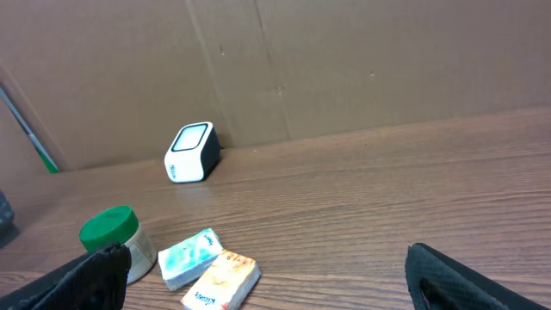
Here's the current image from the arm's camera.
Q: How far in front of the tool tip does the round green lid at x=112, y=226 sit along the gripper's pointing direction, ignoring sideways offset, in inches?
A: ~7.9 inches.
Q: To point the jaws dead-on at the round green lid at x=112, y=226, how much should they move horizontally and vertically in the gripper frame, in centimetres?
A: 20.0 centimetres to the left; 15.3 centimetres down.
